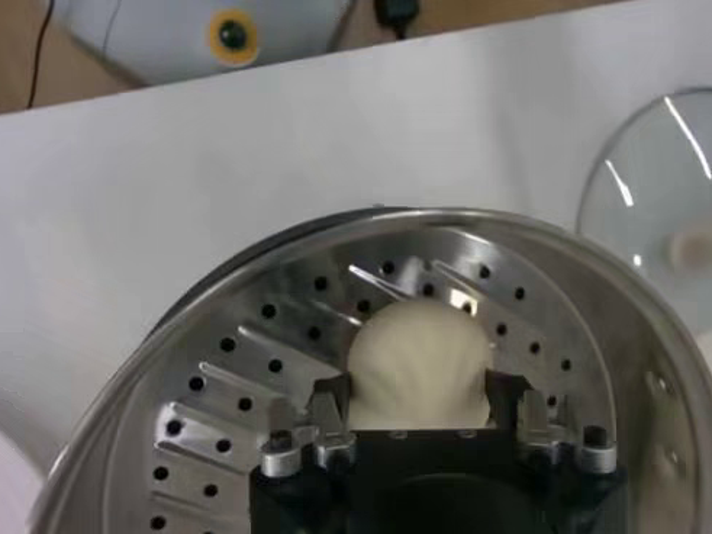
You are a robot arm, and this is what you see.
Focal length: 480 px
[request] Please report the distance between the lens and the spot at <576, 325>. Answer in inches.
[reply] About 10.5 in.
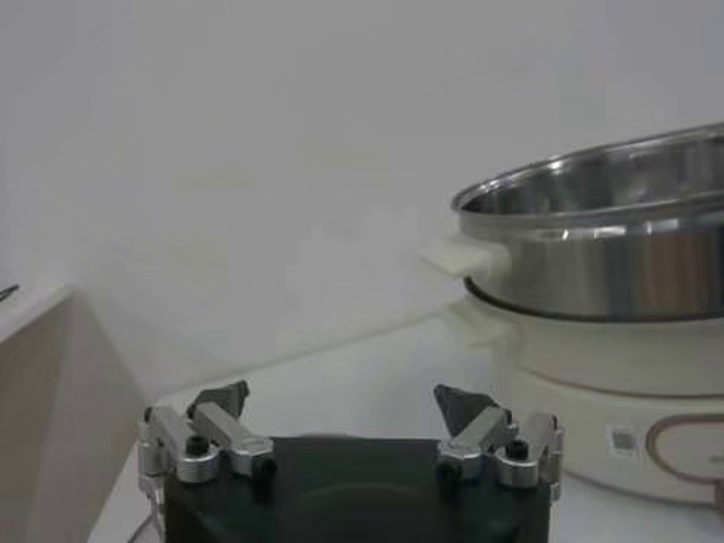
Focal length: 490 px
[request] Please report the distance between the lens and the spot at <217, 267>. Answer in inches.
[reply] About 27.4 in.
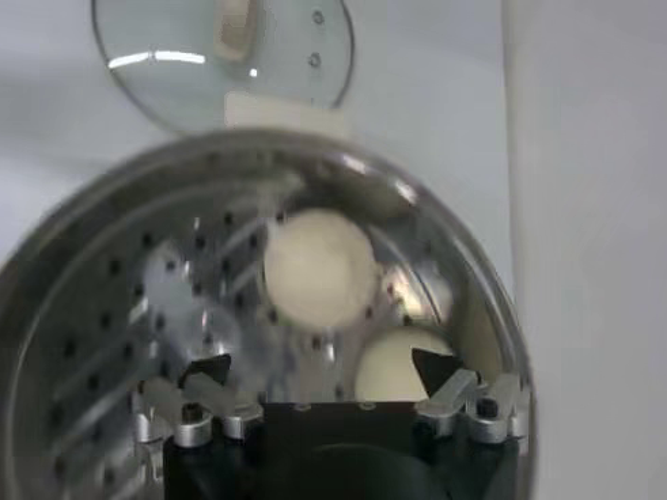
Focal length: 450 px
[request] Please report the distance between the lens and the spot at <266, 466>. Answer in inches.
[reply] About 5.1 in.
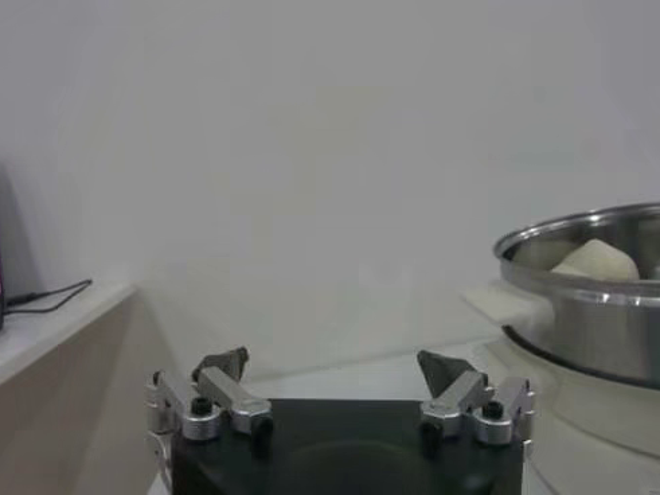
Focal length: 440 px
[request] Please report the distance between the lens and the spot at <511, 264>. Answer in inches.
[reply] About 15.0 in.
